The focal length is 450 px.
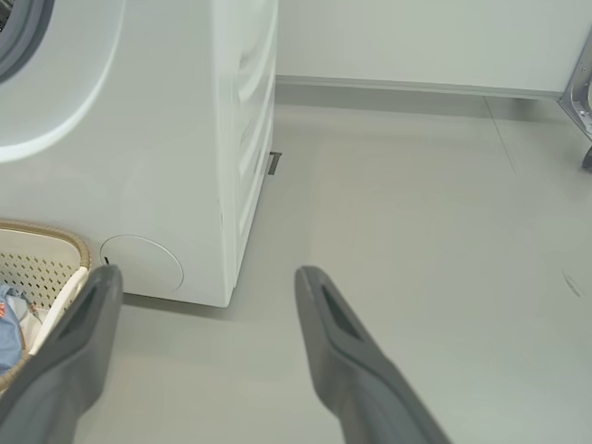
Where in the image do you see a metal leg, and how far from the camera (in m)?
[586,67], 0.979 m

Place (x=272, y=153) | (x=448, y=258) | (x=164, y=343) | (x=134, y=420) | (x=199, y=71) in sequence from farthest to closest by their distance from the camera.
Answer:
(x=272, y=153) → (x=448, y=258) → (x=164, y=343) → (x=134, y=420) → (x=199, y=71)

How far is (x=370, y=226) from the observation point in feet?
2.470

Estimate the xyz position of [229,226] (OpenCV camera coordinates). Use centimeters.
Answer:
(-7.6, 0.4, 50.5)

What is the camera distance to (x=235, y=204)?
0.501 m

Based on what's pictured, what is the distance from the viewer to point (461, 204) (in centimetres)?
81.9

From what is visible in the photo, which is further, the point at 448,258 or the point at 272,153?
the point at 272,153

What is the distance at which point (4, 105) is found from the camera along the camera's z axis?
1.352ft

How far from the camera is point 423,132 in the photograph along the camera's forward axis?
101.7 centimetres

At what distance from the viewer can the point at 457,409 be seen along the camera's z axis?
508 mm

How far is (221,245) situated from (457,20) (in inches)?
27.62

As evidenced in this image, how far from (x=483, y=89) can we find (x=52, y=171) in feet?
2.860

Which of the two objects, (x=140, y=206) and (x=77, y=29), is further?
(x=140, y=206)

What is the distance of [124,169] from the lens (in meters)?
0.427

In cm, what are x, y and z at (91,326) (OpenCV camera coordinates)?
(-4.0, 2.0, 8.0)

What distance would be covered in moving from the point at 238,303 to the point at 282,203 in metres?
0.245

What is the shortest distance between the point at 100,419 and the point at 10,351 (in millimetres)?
126

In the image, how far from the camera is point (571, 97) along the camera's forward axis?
1006 mm
